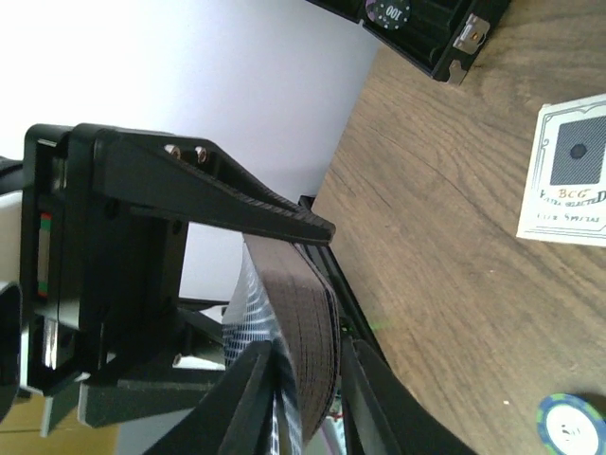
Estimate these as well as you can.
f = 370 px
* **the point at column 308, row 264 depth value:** 0.11 m
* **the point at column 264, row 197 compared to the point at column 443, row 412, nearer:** the point at column 264, row 197
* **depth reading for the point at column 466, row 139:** 0.33 m
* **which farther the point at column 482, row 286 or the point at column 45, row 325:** the point at column 482, row 286
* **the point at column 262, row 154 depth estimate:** 0.61 m
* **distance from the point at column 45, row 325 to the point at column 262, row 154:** 0.51 m
